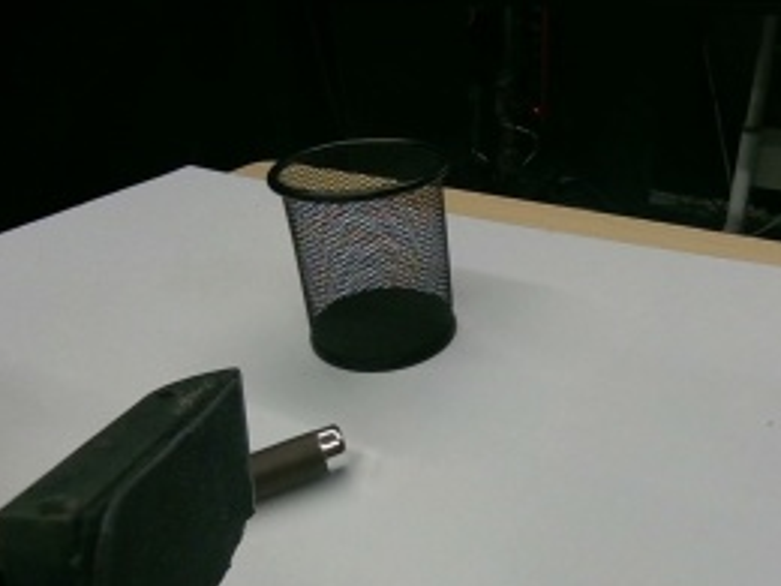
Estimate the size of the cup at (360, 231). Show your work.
True size ≈ 12.5 cm
Edges: (355, 143), (368, 371)
Size in the image = √((368 - 355)² + (371 - 143)²) = 228 px
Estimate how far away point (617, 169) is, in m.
1.907
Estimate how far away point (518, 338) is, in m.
0.366
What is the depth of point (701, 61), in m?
1.781
